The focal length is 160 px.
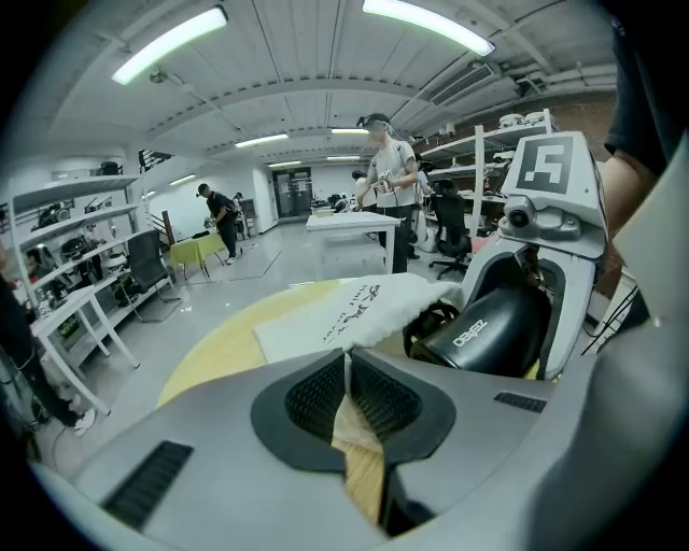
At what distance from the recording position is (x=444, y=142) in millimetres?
2239

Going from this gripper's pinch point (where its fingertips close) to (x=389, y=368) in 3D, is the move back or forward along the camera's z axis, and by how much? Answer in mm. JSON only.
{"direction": "back", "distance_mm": 36}

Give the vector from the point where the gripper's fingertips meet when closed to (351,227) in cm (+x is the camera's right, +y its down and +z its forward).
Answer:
(2.7, -33.8, 91.3)

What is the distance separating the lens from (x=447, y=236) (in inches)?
67.17

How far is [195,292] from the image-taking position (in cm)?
187.6

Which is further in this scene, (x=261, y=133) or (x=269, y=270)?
(x=261, y=133)

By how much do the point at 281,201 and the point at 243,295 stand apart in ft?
16.31

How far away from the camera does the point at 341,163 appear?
5256 mm

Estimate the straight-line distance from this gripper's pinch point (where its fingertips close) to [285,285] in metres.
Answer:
2.06

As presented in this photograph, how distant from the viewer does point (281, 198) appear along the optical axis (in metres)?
5.61

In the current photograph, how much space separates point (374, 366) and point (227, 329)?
12.06 inches

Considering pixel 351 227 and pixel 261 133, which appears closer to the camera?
pixel 351 227

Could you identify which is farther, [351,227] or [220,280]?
[220,280]

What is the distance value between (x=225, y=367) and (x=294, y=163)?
22.058 feet

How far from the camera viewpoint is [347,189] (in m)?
5.50

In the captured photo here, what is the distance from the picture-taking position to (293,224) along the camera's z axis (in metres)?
6.01

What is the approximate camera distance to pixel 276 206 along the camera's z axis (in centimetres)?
576.5

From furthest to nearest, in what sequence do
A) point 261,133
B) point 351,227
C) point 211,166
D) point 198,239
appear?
point 211,166
point 261,133
point 198,239
point 351,227

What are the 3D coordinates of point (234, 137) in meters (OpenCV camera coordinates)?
(-2.900, -3.501, 2.975)

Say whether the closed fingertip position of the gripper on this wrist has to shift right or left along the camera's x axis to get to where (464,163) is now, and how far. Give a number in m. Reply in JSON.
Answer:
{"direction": "right", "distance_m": 2.110}

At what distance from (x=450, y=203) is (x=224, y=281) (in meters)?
3.20

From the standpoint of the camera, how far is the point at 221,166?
13.384 feet

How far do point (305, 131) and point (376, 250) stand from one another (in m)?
4.47

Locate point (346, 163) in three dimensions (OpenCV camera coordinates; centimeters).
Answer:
(0.4, -395.6, 525.5)

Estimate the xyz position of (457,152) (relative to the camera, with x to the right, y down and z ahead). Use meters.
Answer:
(2.069, -2.234, 2.265)

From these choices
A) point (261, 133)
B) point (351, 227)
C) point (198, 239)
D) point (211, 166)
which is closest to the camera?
point (351, 227)

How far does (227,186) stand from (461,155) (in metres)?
6.61
